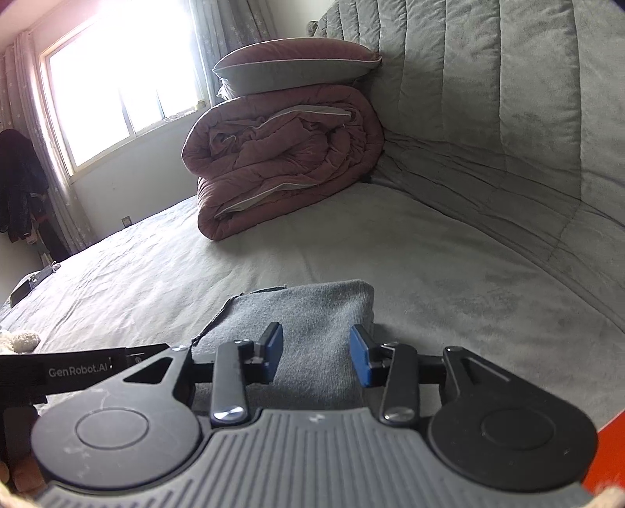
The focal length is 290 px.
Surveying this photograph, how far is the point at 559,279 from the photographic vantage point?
24.3 centimetres

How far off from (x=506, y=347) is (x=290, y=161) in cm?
61.5

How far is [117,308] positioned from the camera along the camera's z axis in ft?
1.700

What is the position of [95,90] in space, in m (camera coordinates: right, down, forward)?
(-1.871, -1.440, 1.622)

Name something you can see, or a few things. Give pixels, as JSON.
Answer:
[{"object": "window", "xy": [116, 90]}]

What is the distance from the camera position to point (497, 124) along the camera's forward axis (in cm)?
31.3

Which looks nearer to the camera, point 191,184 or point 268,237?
point 268,237

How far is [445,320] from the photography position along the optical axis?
0.273 meters

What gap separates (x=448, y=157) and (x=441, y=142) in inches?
1.21

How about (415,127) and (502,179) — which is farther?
(415,127)

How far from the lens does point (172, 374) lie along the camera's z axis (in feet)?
0.227

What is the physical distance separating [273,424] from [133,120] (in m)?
2.648

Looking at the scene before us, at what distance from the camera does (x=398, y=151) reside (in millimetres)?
578

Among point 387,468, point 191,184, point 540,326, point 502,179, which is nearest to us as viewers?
point 387,468

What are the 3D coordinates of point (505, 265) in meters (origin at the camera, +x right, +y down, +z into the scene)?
(0.230, 0.009, 0.296)

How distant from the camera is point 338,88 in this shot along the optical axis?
0.653 meters

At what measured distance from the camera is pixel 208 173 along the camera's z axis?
2.142 feet

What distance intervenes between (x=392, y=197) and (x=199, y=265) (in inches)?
16.61
